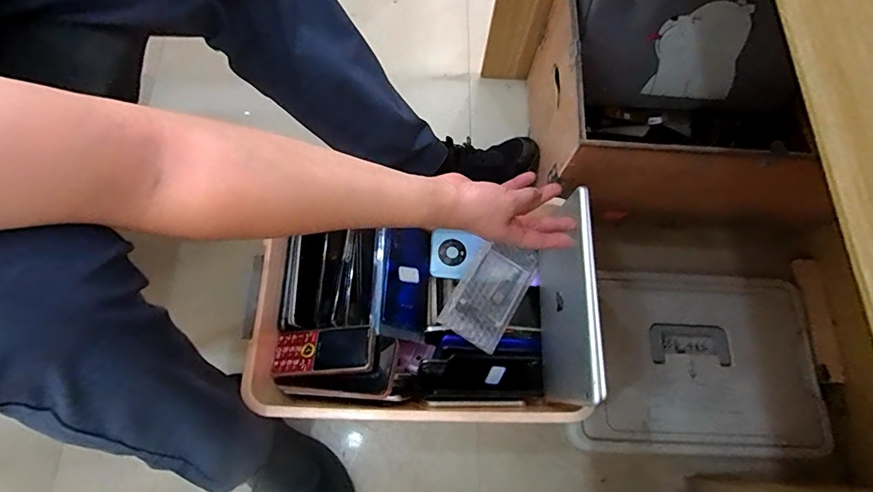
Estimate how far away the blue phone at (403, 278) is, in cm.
62.1
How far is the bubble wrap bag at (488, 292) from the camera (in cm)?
62.5
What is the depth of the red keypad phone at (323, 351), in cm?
55.8
